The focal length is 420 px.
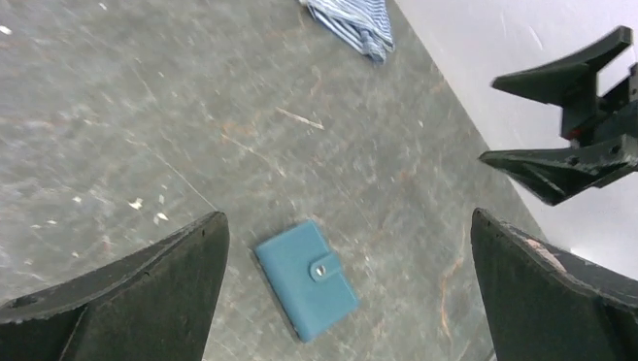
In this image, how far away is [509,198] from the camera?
0.724 metres

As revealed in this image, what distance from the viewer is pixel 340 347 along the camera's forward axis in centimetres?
44.2

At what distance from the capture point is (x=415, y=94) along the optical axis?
2.318ft

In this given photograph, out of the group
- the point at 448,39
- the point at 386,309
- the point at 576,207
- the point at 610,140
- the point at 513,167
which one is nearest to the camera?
the point at 610,140

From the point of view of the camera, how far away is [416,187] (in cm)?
60.7

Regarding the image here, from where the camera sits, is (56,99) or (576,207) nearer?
(56,99)

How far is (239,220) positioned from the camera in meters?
0.444

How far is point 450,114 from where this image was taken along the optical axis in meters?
0.741

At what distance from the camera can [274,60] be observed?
0.568 m

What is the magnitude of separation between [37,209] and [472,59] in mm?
708

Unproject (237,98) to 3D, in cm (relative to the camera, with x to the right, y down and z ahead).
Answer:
(-9.6, -9.9, 50.9)

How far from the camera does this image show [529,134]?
2.415 feet

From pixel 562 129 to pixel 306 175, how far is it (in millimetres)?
285

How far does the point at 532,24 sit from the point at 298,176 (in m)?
0.497

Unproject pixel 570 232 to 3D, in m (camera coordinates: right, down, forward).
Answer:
(0.470, 0.098, 0.749)

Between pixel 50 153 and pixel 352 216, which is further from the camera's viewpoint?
pixel 352 216

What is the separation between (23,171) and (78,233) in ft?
0.221
